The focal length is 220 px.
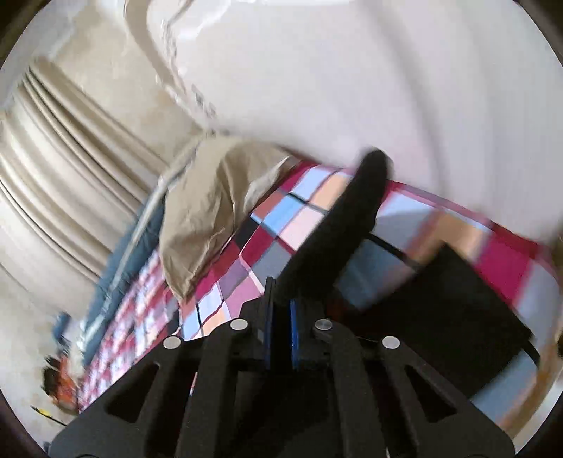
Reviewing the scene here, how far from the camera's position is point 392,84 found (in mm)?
133

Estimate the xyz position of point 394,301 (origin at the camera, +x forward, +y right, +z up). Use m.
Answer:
(0.161, 0.097, -0.064)

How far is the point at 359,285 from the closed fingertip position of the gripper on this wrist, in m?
0.099

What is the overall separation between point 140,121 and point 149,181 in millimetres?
458

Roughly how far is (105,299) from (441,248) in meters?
1.340

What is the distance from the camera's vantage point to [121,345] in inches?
21.61

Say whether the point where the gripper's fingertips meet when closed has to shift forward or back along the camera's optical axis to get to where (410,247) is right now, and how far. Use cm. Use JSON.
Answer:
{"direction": "forward", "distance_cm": 4.9}

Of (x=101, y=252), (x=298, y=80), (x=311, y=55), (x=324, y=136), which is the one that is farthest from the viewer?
(x=101, y=252)

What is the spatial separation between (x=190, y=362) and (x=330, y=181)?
0.967 ft

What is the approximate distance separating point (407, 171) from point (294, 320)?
0.218m

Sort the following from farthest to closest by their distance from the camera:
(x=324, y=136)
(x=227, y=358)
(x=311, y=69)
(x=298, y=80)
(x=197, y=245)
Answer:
(x=197, y=245) > (x=324, y=136) > (x=298, y=80) > (x=311, y=69) > (x=227, y=358)

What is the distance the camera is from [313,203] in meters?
0.311

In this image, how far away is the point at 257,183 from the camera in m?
0.392

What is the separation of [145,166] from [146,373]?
164.8 centimetres

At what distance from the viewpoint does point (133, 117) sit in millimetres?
1111

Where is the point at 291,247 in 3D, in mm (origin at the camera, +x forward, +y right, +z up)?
(292, 13, -28)

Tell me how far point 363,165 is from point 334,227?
0.045 meters

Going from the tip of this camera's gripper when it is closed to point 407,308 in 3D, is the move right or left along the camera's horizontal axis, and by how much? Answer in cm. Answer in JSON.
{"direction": "right", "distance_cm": 10.3}

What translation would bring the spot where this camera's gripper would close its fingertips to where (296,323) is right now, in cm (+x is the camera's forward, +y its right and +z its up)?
(-4.9, 0.5, -0.2)

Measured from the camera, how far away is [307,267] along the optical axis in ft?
0.366

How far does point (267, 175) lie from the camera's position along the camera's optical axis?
1.256 ft

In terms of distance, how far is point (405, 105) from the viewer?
14.2 cm

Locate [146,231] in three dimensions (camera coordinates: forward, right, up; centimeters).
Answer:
(80.1, -58.4, -1.9)

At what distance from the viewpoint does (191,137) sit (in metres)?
1.369

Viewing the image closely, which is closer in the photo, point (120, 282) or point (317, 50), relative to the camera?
point (317, 50)

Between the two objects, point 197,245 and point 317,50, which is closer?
point 317,50

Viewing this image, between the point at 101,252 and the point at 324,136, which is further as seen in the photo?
the point at 101,252
